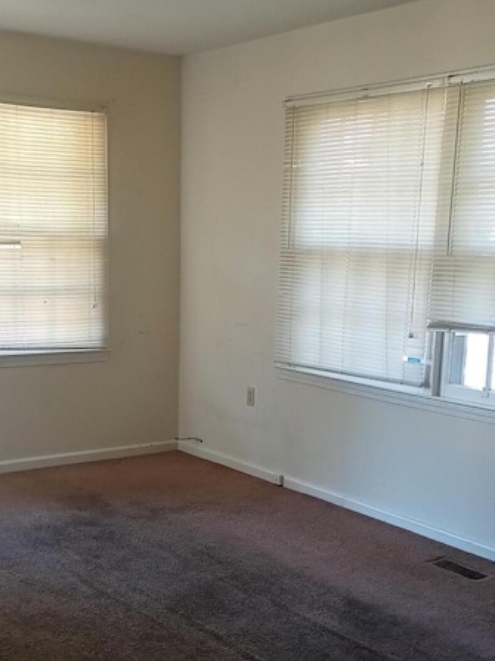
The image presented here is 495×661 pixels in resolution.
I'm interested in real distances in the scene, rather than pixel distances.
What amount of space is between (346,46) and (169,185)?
1.59m

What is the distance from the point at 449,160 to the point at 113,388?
8.44 feet

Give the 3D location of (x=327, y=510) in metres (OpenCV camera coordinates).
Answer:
(0.43, 0.97, 4.81)

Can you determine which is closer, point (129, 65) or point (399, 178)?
point (399, 178)

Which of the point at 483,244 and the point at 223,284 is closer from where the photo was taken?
the point at 483,244

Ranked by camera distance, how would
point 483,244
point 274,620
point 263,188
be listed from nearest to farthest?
point 274,620, point 483,244, point 263,188

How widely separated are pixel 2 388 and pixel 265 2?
2544mm

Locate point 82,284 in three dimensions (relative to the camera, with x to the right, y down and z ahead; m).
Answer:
(-1.01, -0.27, 5.59)

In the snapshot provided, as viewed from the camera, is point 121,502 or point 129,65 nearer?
point 121,502

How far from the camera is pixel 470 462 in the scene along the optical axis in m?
4.19

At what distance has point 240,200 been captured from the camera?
5497 mm

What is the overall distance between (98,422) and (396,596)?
8.68ft

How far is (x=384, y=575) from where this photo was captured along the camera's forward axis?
12.7ft

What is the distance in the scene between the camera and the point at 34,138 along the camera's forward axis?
534 cm

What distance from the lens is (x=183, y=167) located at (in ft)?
19.5

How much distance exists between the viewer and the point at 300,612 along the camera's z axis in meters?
3.44

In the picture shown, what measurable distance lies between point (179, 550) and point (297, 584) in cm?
63

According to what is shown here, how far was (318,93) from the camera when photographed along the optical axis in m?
4.92

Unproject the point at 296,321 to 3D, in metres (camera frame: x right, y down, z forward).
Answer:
(0.27, -0.04, 5.13)

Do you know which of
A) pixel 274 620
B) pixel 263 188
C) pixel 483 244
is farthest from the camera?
pixel 263 188

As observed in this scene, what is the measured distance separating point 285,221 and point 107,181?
1.21 metres

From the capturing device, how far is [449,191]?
4.26m

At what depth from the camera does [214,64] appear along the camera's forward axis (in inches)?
222
